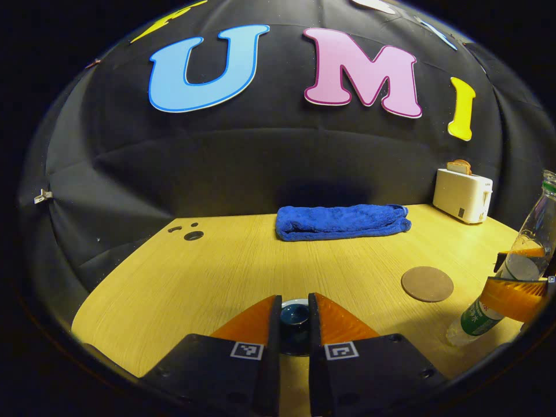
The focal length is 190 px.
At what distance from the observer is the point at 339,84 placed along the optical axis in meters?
0.351

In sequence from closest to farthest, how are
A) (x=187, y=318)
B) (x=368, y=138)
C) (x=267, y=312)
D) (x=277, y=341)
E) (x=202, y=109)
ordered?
(x=277, y=341) → (x=267, y=312) → (x=187, y=318) → (x=202, y=109) → (x=368, y=138)

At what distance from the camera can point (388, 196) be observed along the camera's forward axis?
0.539 meters

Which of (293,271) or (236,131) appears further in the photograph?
(236,131)

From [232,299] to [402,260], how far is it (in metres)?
0.310

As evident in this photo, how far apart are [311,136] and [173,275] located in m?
0.473

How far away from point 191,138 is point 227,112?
118 mm

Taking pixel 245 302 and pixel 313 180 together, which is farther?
pixel 313 180

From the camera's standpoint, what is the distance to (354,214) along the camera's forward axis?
52.5 centimetres

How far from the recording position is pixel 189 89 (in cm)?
33.0

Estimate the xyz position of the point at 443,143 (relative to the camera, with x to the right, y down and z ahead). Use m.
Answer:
(0.554, -0.263, 0.409)

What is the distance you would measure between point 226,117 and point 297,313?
18.23 inches

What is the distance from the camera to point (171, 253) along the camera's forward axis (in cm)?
38.4

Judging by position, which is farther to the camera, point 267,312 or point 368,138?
point 368,138

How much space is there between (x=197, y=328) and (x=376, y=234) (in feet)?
1.380

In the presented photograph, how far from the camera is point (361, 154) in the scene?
465mm

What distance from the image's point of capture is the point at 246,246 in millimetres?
419

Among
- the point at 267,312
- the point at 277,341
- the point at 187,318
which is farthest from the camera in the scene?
the point at 187,318

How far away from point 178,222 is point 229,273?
0.387 meters

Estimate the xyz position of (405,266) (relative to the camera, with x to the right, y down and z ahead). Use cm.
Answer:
(22.6, 11.9, 26.5)

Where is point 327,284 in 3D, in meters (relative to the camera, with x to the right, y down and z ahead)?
(0.075, 0.134, 0.265)

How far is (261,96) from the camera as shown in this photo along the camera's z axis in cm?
37.4

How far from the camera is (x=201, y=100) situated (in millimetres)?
354
